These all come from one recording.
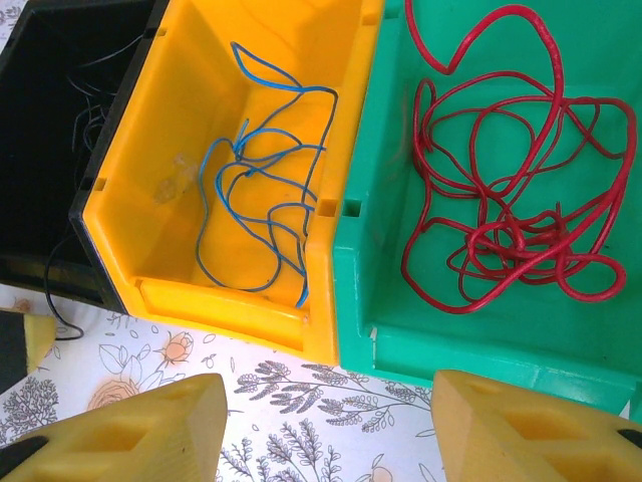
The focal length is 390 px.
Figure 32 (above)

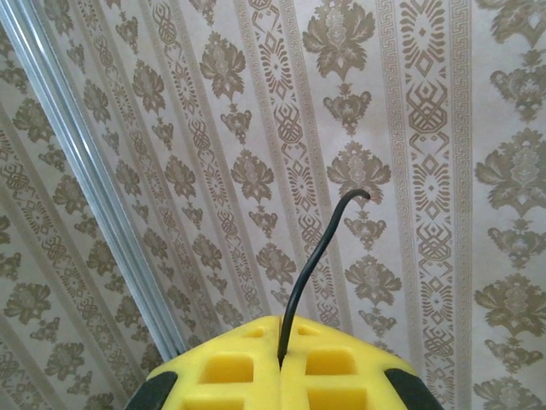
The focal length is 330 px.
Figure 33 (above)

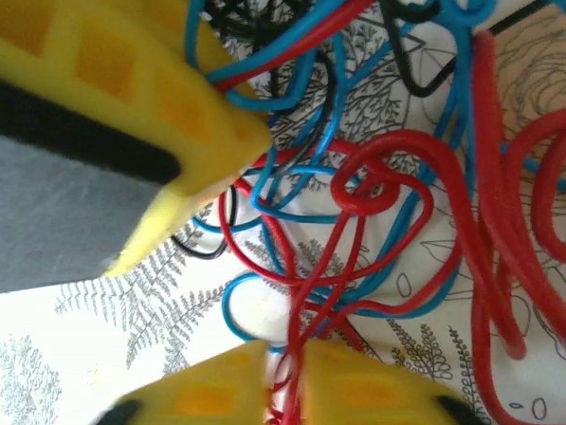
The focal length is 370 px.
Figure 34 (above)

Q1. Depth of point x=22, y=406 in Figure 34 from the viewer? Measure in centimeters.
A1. 17.3

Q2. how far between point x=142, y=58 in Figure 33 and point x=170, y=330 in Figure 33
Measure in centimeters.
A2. 58.3

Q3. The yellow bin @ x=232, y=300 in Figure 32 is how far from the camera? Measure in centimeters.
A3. 18.1

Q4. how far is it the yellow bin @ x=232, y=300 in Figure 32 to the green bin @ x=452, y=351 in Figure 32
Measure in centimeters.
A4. 9.8

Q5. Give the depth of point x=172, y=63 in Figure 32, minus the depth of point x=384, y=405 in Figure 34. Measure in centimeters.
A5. 15.6

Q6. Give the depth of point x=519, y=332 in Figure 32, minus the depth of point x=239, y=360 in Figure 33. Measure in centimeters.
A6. 11.0

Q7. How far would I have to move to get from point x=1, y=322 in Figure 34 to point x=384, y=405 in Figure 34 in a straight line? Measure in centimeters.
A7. 19.0

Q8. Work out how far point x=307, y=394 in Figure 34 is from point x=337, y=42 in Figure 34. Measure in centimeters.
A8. 7.2

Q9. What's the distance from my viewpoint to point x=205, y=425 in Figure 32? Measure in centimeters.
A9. 7.9

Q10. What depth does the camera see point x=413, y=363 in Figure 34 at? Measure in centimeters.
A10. 8.4

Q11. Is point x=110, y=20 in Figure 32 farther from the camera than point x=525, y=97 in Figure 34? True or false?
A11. true

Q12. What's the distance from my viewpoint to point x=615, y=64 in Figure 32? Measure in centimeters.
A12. 18.7

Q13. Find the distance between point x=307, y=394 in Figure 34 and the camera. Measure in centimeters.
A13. 6.5

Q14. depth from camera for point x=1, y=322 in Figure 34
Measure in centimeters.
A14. 17.4

